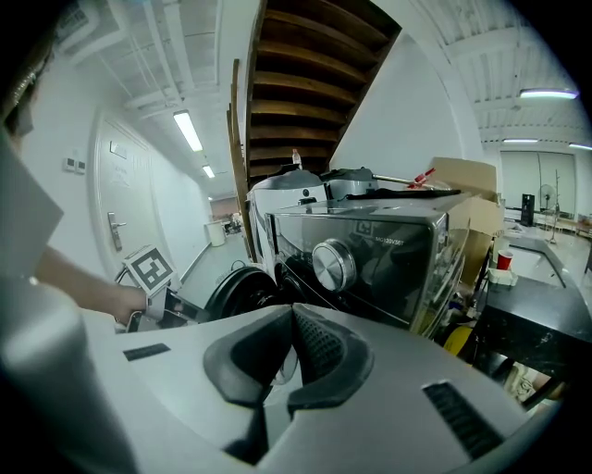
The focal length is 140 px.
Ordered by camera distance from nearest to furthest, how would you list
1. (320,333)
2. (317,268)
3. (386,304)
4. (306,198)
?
1. (320,333)
2. (386,304)
3. (317,268)
4. (306,198)

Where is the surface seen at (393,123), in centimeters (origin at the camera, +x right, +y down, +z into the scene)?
(99.9, -110.8, 98.6)

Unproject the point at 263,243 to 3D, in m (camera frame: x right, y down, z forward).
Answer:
(-0.226, 0.060, 1.045)

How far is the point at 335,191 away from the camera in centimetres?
130.2

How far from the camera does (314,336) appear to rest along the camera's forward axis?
0.080 m

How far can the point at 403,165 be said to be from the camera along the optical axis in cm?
109.2

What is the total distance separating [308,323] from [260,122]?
1.682 meters

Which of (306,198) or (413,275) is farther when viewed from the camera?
(306,198)

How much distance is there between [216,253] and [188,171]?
227.8 cm

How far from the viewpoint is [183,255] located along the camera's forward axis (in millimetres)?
2063

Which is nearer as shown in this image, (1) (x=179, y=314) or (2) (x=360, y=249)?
(2) (x=360, y=249)

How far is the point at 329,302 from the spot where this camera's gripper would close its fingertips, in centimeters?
12.7

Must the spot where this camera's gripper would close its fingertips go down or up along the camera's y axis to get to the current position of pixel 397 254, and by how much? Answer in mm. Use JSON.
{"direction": "up", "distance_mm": 37}

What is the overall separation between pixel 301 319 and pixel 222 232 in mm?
4240

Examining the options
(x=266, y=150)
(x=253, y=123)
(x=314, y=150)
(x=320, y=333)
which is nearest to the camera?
(x=320, y=333)

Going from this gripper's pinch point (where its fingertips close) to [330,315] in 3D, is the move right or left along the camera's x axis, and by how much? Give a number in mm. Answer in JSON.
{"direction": "right", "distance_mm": 33}

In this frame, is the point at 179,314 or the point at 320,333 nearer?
the point at 320,333

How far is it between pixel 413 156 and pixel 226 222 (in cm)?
454.6

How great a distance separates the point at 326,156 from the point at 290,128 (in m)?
0.724

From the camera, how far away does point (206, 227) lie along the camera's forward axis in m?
3.816

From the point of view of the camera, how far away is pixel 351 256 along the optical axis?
0.146 m

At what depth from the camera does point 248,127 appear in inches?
44.22

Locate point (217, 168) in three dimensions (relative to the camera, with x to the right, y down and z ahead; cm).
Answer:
(-225.8, -198.9, 368.5)

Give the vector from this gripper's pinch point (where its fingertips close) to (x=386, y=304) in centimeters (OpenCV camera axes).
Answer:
(9.9, 1.5, 0.8)

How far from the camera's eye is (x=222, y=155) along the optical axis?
3181mm

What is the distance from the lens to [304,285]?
0.287m

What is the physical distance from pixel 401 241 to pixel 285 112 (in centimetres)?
158.2
